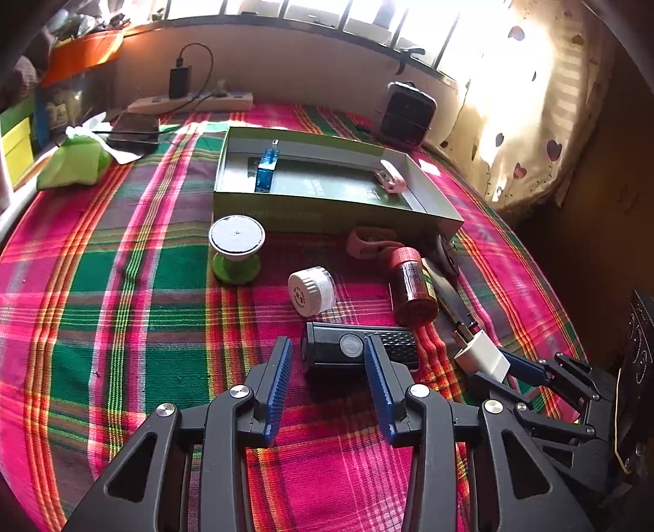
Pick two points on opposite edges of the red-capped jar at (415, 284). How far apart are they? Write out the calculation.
Physical span: about 2.9 cm
Edge pixels: (390, 291), (431, 281)
Span in pixels = sqrt((431 - 390)^2 + (291 - 281)^2) = 42 px
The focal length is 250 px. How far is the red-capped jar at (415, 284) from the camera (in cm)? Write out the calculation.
Depth = focal length * physical span / span in pixels = 250 * 2.9 / 42 = 17.3 cm
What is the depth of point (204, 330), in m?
0.131
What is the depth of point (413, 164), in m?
0.303
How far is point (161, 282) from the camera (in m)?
0.139
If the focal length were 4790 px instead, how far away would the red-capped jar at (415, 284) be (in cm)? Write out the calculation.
Depth = focal length * physical span / span in pixels = 4790 * 2.9 / 42 = 330.7 cm
